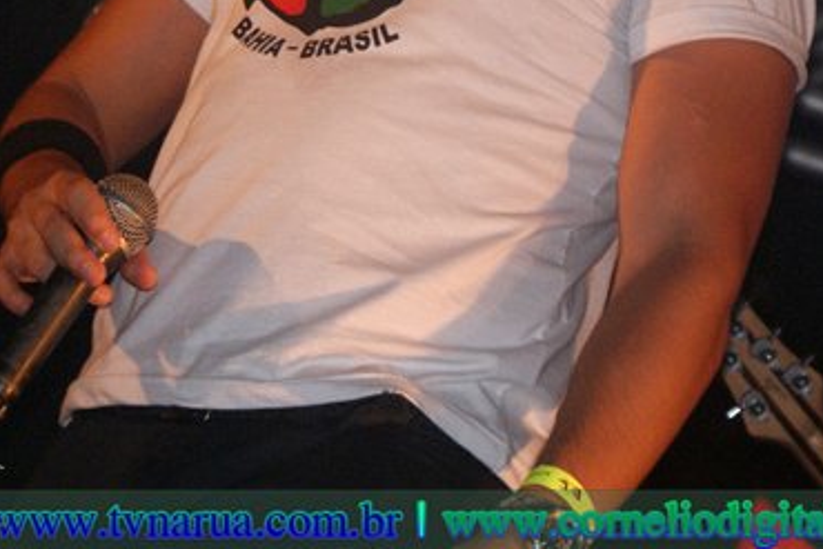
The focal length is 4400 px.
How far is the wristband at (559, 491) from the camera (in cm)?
284.0
